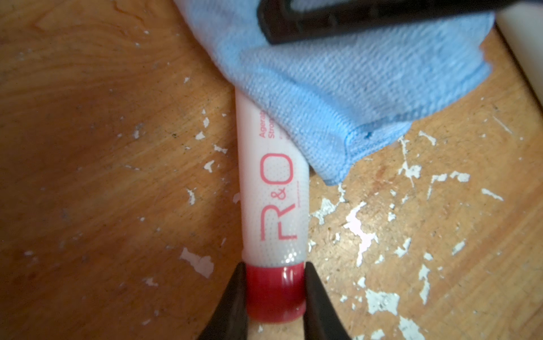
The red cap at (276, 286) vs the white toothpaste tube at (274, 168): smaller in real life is the red cap.
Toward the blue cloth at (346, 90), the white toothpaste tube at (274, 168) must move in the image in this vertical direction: up.
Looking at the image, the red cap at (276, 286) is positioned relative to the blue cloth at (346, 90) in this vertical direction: down.
